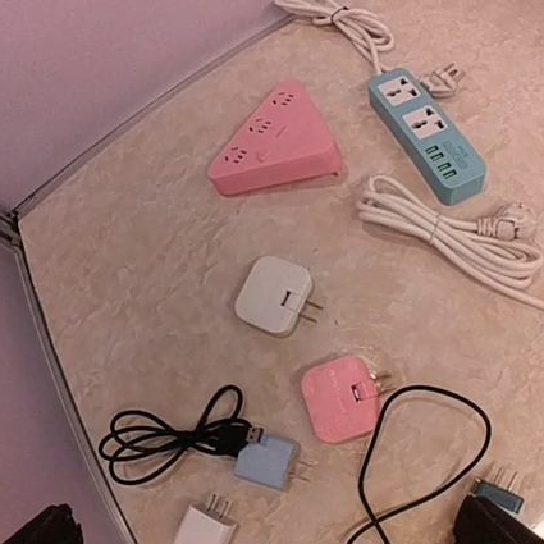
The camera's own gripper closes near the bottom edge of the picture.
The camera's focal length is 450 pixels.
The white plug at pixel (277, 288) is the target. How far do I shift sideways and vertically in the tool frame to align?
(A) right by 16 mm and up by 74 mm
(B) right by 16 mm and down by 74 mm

B

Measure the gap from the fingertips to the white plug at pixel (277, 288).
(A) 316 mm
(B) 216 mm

A

